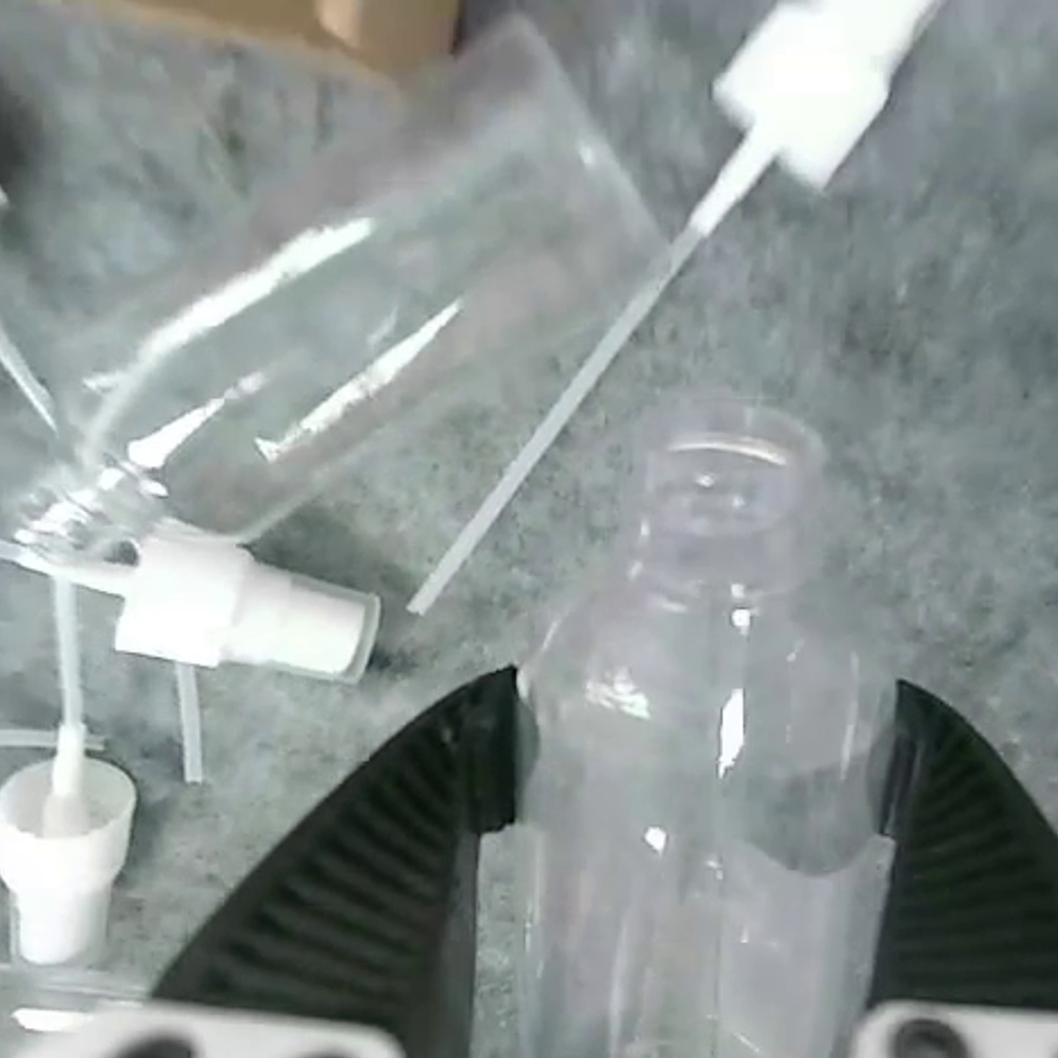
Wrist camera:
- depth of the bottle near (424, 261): 7.3in
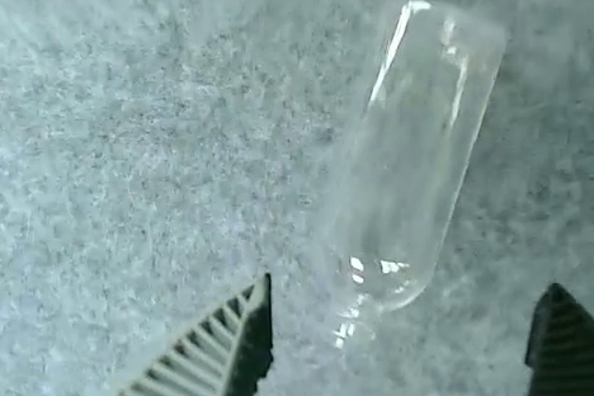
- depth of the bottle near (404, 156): 8.7in
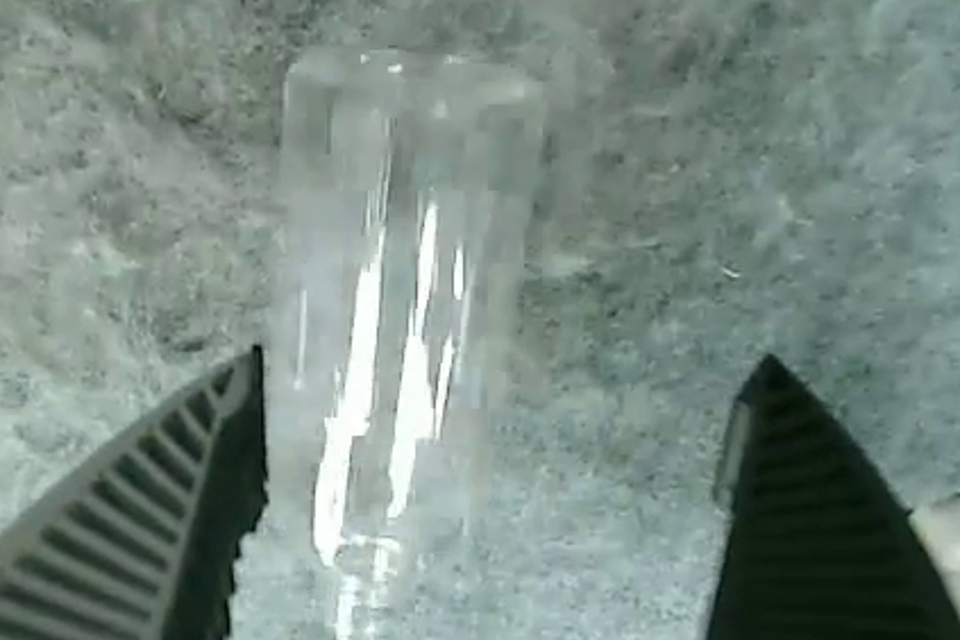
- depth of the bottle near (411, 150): 7.8in
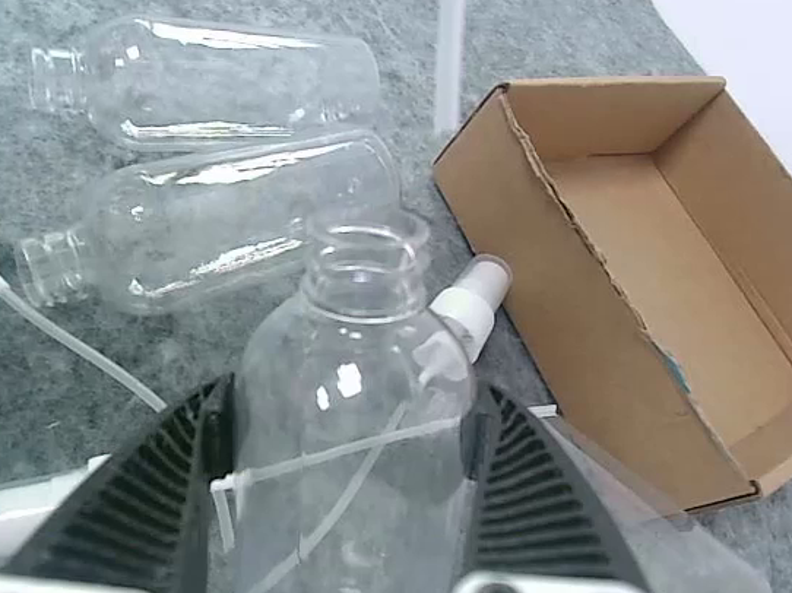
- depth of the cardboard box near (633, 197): 13.3in
